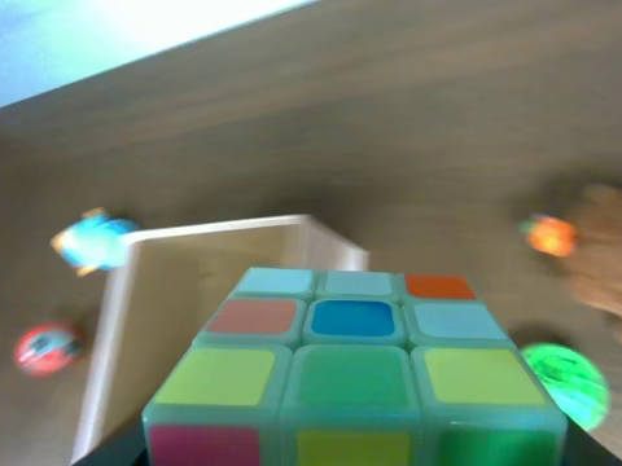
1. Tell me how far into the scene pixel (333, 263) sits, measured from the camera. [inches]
about 12.1 in
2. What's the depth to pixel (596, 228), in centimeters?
about 28.8 cm
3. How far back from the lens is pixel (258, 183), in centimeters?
about 47.6 cm
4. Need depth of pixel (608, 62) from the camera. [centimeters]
about 32.1 cm
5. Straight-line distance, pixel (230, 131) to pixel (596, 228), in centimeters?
about 40.8 cm
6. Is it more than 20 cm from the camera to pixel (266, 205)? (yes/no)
yes
